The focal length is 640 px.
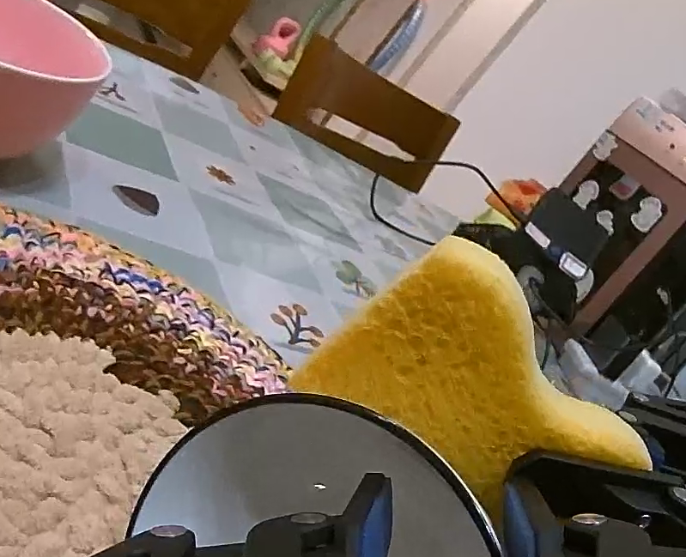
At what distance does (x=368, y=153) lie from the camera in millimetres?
1084

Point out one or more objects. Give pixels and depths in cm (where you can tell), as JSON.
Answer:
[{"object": "small water dispenser", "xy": [682, 216]}, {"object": "sponge", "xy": [458, 362], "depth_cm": 16.9}, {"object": "black cable", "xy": [468, 166]}, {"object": "small white plate", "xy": [295, 457], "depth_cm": 16.6}]

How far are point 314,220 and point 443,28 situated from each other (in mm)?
2425

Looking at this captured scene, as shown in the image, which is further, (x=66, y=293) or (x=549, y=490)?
(x=66, y=293)

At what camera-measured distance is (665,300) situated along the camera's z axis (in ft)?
2.190

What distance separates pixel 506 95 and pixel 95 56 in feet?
3.830

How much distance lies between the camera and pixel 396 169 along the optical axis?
1162 millimetres

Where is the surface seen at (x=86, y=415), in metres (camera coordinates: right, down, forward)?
(-0.097, 0.049, 0.225)

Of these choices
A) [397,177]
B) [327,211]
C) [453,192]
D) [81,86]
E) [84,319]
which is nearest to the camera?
[84,319]

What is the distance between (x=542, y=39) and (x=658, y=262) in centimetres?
84.1

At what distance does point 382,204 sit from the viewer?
32.55 inches

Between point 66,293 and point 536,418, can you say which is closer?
point 536,418

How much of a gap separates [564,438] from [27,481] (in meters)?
0.167

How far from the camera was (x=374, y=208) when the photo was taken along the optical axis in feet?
2.458

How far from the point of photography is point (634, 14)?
1.170m

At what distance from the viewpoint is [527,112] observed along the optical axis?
4.320ft

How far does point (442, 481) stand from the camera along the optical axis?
13.6cm

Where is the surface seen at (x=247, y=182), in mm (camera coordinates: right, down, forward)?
(-89, -89, 590)
